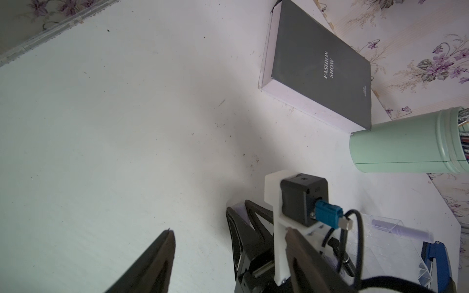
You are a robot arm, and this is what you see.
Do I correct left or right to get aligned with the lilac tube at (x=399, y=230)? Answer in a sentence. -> With respect to the fingers, the lilac tube at (x=399, y=230) is located on the right.
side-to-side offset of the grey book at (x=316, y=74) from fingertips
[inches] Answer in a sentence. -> The left/right displacement of the grey book at (x=316, y=74) relative to the tool tip is 6.3 inches to the right.
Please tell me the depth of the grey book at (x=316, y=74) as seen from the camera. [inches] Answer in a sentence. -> The picture puts the grey book at (x=316, y=74) at a depth of 12.2 inches.
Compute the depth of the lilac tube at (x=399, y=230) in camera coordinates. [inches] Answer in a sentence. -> From the viewpoint of this photo, the lilac tube at (x=399, y=230) is 11.9 inches away.
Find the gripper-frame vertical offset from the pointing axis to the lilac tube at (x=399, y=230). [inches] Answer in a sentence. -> The gripper's vertical error to the lilac tube at (x=399, y=230), expressed in its own frame, is 7.1 inches down.
